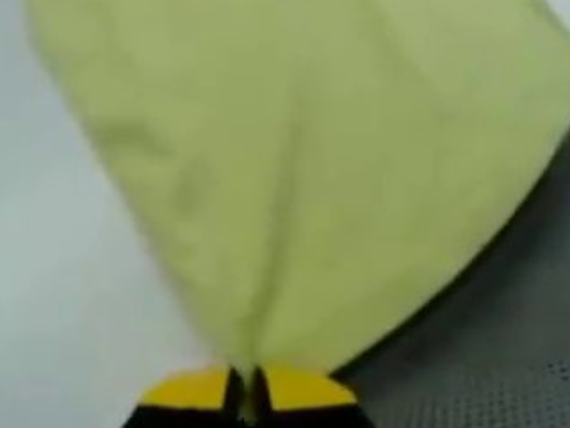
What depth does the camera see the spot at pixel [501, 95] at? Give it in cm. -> ~18.0 cm
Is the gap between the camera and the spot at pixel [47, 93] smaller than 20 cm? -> yes
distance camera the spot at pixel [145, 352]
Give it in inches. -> ~4.7 in
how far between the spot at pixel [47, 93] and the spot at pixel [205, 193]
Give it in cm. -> ~8.7 cm
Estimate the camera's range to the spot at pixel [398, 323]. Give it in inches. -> ~5.4 in
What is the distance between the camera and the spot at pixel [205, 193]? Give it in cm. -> ~13.4 cm
